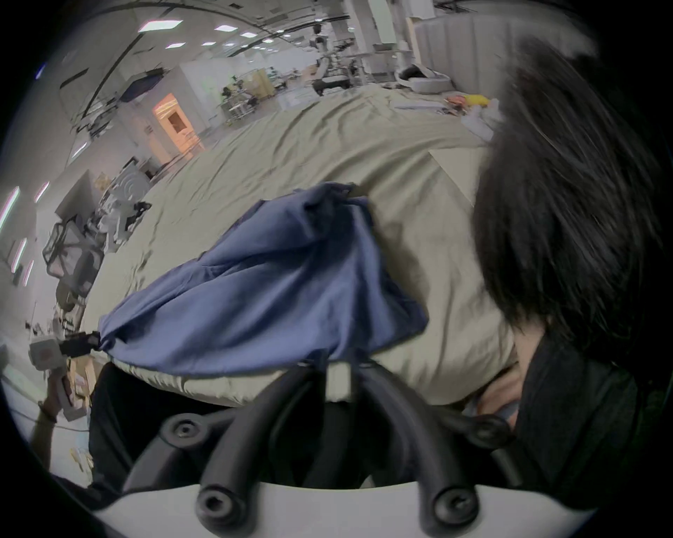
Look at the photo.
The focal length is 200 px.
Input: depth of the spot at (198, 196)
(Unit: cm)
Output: Close to 41.2 cm.
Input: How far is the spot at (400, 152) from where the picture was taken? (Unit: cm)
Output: About 28.5 cm.
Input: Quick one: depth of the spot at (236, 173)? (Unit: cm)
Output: The camera is 40.9 cm from the spot at (236, 173).
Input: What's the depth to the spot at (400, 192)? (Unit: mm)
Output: About 237 mm.
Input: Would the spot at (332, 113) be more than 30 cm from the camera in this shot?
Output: yes
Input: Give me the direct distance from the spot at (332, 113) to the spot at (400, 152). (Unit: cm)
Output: It's about 36.0 cm.
